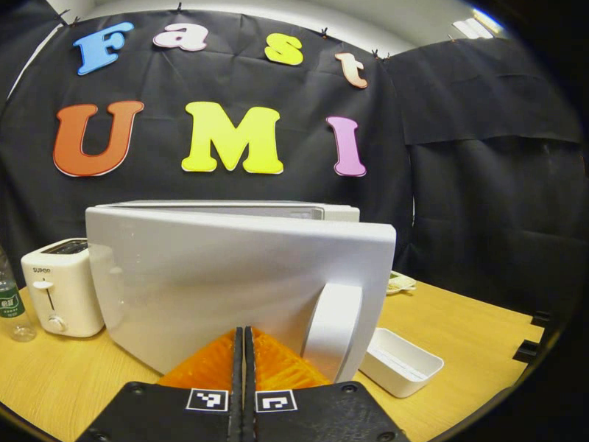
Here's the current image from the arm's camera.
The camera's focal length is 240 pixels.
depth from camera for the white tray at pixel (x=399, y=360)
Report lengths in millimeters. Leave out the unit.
270
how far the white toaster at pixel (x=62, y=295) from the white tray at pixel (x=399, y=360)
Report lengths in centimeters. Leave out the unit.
50.7
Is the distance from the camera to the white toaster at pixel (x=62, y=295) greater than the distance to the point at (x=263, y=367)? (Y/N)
Y
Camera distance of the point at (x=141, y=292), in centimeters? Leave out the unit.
17.0
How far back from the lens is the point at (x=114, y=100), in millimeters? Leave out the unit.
499
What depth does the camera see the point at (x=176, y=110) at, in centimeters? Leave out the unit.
61.1
